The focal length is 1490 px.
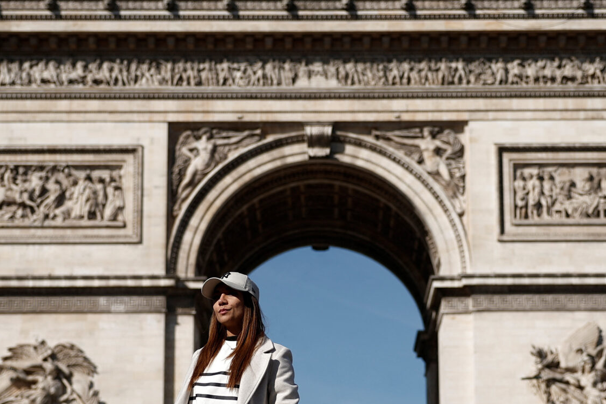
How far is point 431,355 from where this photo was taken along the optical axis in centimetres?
3216

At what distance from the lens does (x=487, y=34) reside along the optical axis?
1125 inches

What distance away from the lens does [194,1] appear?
93.6 ft

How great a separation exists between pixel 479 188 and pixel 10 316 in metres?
9.06

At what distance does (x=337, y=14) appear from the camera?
1124 inches

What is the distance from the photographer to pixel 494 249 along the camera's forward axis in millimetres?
27920

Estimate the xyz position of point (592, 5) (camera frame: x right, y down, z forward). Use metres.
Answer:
(5.49, -3.72, 28.43)

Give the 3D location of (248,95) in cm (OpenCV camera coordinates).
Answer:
(-105, -204, 2886)

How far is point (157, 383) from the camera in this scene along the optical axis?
27.0m

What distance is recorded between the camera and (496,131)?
28587 millimetres

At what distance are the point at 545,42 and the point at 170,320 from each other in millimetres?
8905

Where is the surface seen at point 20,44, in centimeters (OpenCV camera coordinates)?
(-536, -298, 2866)

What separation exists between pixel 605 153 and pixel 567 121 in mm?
958

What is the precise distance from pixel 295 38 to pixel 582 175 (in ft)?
19.9

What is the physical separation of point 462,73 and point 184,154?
219 inches

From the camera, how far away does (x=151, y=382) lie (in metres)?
27.0

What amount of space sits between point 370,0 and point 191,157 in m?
4.52

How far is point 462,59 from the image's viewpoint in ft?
94.9
